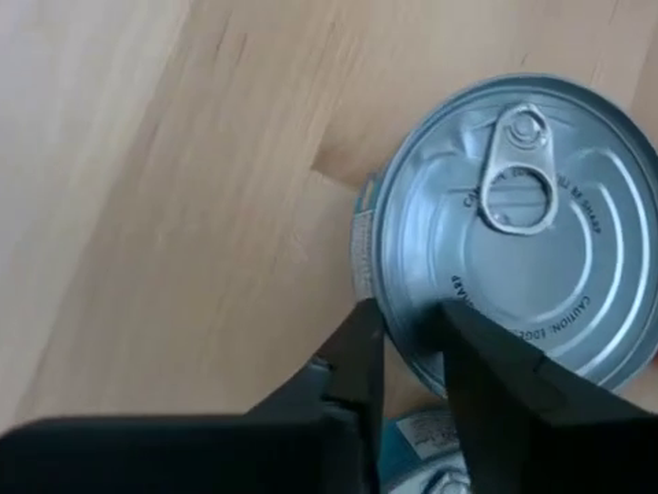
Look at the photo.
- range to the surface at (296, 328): 0.122 m.
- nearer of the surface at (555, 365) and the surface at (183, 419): The surface at (183, 419).
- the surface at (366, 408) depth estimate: 0.066 m.
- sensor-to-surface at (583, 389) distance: 0.061 m.
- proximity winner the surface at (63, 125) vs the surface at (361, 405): The surface at (361, 405).
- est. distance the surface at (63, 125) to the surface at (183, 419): 0.101 m.
